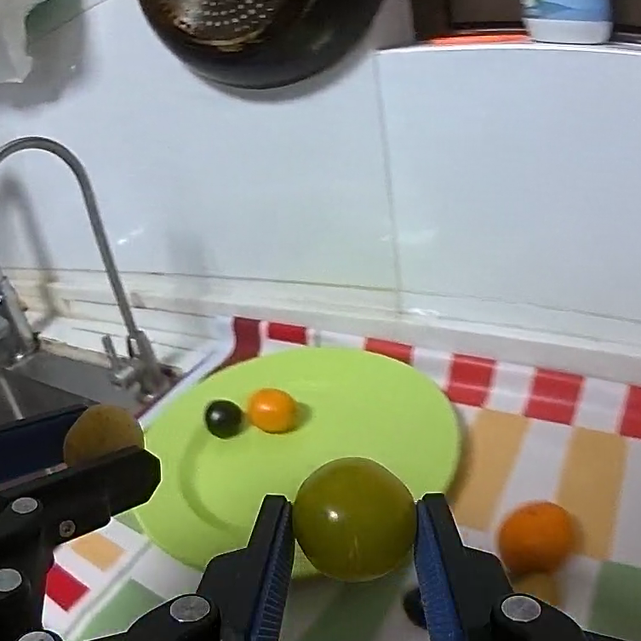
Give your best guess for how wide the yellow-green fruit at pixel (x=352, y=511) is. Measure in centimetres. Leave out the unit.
3

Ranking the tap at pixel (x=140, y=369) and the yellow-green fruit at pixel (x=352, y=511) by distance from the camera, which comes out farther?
tap

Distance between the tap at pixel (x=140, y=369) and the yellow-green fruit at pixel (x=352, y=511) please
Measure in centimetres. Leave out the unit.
39

